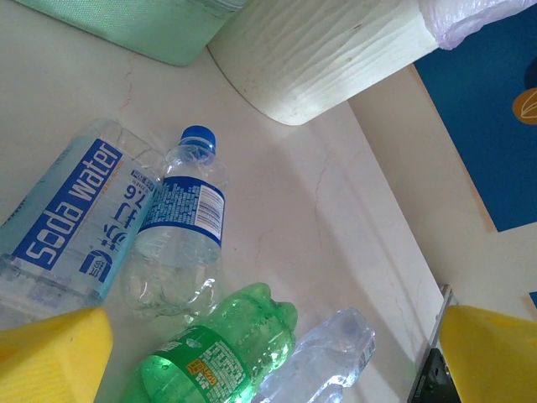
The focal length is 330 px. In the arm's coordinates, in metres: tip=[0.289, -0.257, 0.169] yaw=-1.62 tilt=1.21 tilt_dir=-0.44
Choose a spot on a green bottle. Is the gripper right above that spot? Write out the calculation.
Green bottle: at (216, 361)
Going straight down, the gripper lands at: (82, 373)
Error right in the image ≈ 0.049 m
Error up in the image ≈ 0.005 m
Image right, in the arm's axes = (cos(yaw), sin(yaw)) = (cos(-1.62), sin(-1.62)) = (-0.049, -0.999)
Image up, in the arm's axes = (-sin(yaw), cos(yaw)) = (0.999, -0.049)
Move = error right × image right + error up × image up = 0.049 × (-0.049, -0.999) + 0.005 × (0.999, -0.049) = (0.003, -0.049) m
Target = tip + move = (0.289, -0.257) + (0.003, -0.049) = (0.292, -0.306) m
Distance to move = √(0.003² + (-0.049)²) = 0.049 m
Lined up (within 0.02 m)? 0.049 ≥ 0.02, so no
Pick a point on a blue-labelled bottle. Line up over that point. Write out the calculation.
Blue-labelled bottle: at (65, 239)
Going straight down, the gripper lands at: (82, 373)
Error right in the image ≈ -0.042 m
Error up in the image ≈ 0.047 m
Image right, in the arm's axes = (cos(yaw), sin(yaw)) = (cos(-1.62), sin(-1.62)) = (-0.049, -0.999)
Image up, in the arm's axes = (-sin(yaw), cos(yaw)) = (0.999, -0.049)
Move = error right × image right + error up × image up = -0.042 × (-0.049, -0.999) + 0.047 × (0.999, -0.049) = (0.049, 0.040) m
Target = tip + move = (0.289, -0.257) + (0.049, 0.040) = (0.338, -0.217) m
Distance to move = √(0.049² + 0.040²) = 0.063 m
Lined up to begin with (within 0.02 m)? 0.063 ≥ 0.02, so no
